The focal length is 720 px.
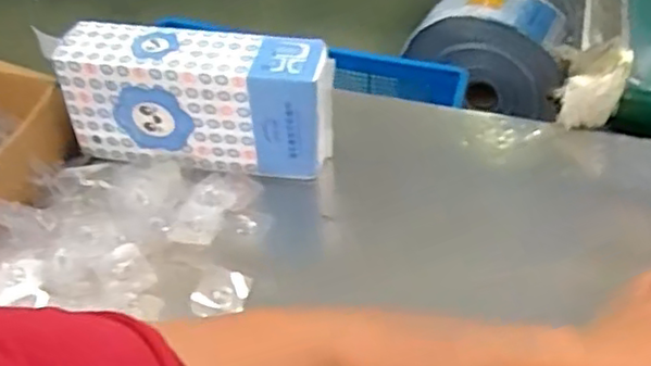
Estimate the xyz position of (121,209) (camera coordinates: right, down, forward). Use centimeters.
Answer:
(-24.2, 3.1, 85.0)

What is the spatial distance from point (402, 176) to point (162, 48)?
405 millimetres

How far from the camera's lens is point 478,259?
43.41 inches

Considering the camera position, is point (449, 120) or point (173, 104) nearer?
point (173, 104)

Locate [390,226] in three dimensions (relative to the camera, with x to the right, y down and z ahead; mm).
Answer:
(101, 67, 1111)

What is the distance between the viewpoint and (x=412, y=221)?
3.608 feet

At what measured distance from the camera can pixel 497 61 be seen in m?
1.868

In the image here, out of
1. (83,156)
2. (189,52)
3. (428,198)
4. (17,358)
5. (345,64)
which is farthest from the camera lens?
(345,64)

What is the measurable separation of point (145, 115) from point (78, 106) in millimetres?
87

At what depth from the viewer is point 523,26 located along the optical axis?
6.067ft

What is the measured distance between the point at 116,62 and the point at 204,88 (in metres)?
0.108

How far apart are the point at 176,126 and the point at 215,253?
170 millimetres

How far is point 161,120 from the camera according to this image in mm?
887

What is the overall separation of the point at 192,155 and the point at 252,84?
0.153 metres

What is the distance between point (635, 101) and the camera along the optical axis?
964mm

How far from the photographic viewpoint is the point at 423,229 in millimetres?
1102

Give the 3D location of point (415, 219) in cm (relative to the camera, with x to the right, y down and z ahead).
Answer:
(13.8, 5.6, 109.8)

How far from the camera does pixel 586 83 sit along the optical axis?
0.944 meters

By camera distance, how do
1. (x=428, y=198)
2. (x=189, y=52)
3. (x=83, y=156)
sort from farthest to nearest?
(x=428, y=198) > (x=83, y=156) > (x=189, y=52)

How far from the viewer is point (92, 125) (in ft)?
2.985

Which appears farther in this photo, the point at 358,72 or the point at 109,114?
the point at 358,72

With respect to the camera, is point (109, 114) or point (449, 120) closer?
point (109, 114)

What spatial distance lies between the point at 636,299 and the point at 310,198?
1.473 ft
